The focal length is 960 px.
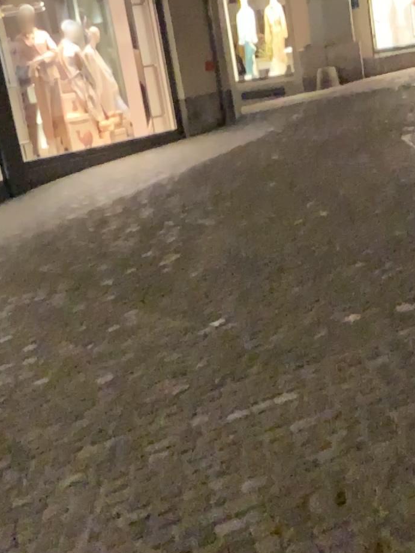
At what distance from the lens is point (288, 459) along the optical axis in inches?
130

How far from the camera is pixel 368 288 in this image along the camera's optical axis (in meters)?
4.86

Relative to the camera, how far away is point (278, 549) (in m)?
2.72

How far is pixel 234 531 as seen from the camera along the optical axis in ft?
9.50

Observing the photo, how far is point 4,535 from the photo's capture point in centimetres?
330

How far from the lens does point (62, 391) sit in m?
4.71

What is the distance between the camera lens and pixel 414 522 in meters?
2.66

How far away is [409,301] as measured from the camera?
4.51 m

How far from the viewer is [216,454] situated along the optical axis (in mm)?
3500

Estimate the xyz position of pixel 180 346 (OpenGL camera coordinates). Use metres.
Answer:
(-0.14, -0.36, -4.87)
